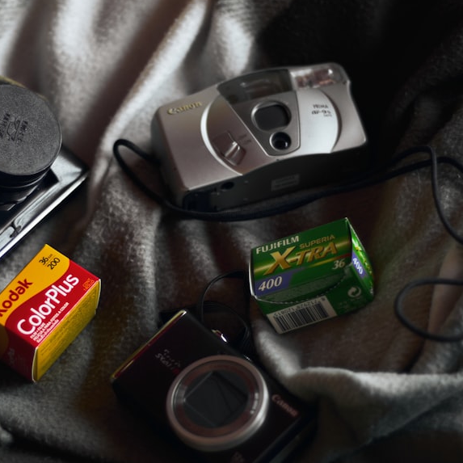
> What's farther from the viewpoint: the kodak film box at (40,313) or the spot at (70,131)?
The spot at (70,131).
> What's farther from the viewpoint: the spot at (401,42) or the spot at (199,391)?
The spot at (401,42).
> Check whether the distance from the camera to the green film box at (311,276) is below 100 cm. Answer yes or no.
Yes.
